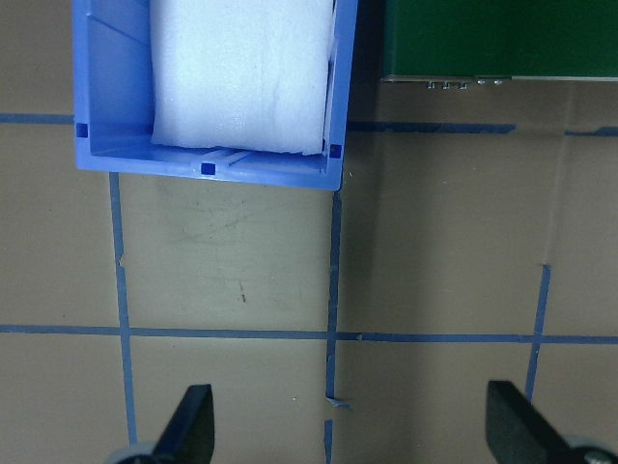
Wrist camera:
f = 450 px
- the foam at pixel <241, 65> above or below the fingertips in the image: above
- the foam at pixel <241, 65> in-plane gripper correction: left 80 millimeters, up 185 millimeters
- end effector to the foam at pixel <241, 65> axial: 282 millimeters
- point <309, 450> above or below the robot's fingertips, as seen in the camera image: below
